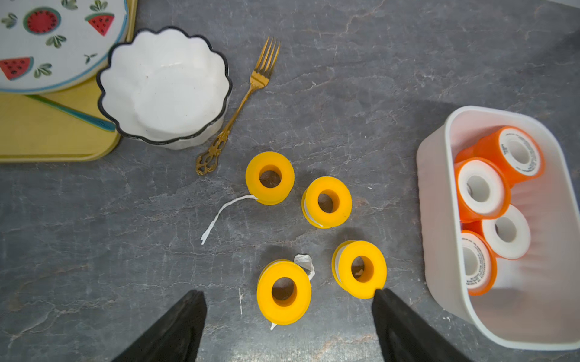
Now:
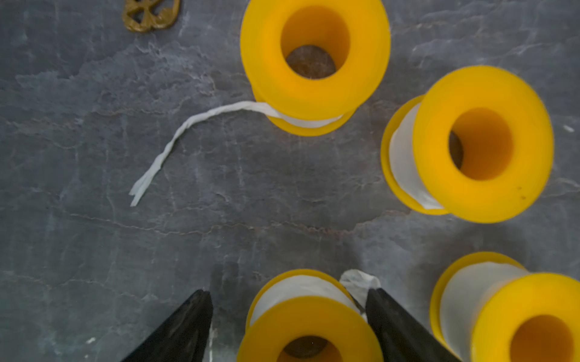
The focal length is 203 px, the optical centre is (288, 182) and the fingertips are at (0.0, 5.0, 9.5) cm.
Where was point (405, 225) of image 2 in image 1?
[316, 234]
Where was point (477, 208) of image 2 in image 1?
[331, 222]
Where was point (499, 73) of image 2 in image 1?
[330, 178]
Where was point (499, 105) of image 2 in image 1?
[332, 187]
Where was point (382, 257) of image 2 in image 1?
[309, 249]
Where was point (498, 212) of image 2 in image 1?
[338, 222]
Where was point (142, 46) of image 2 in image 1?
[202, 179]
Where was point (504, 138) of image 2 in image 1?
[336, 197]
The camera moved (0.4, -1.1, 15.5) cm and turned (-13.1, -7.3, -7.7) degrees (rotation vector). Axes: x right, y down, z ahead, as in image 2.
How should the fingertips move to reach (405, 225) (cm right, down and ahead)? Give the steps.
Same point in image 1: (316, 234)
Lens distortion: small
Corrected for the turn = (316, 234) rotated by (13.1, 7.3, 7.7) degrees = (337, 192)
Disparity in x = 337 - 405 = -68 px
Pixels from centre = 337 - 288 = 49 px
Depth = (focal length × move right - pixels from centre × move ahead) / disparity = (203 × 0.4 - 49 × 15.5) / (-68) = (81.2 - 759.5) / (-68) = -678.3 / (-68) = 10.0 cm
Right of the camera = (x - centre x) × depth / focal length = (405 - 288) × 10.0 / 203 = 5.8 cm
Down from the camera = (y - centre y) × depth / focal length = (225 - 182) × 10.0 / 203 = 2.1 cm
From the fingertips = (right, down, depth) - fingertips = (5.8, 2.1, 10.0) - (0.0, 5.0, 9.5) = (5.8, -2.9, 0.5) cm
If I closed now, would that point be between the fingertips? no
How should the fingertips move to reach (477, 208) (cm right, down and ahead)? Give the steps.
Same point in image 1: (331, 222)
Lens distortion: small
Corrected for the turn = (331, 222) rotated by (13.1, 7.3, 7.7) degrees = (355, 183)
Disparity in x = 355 - 477 = -122 px
Pixels from centre = 355 - 288 = 67 px
Depth = (focal length × move right - pixels from centre × move ahead) / disparity = (203 × 0.4 - 67 × 15.5) / (-122) = (81.2 - 1038.5) / (-122) = -957.3 / (-122) = 7.8 cm
Right of the camera = (x - centre x) × depth / focal length = (477 - 288) × 7.8 / 203 = 7.3 cm
Down from the camera = (y - centre y) × depth / focal length = (208 - 182) × 7.8 / 203 = 1.0 cm
From the fingertips = (right, down, depth) - fingertips = (7.3, 1.0, 7.8) - (0.0, 5.0, 9.5) = (7.3, -4.0, -1.7) cm
If I closed now, would that point be between the fingertips? no
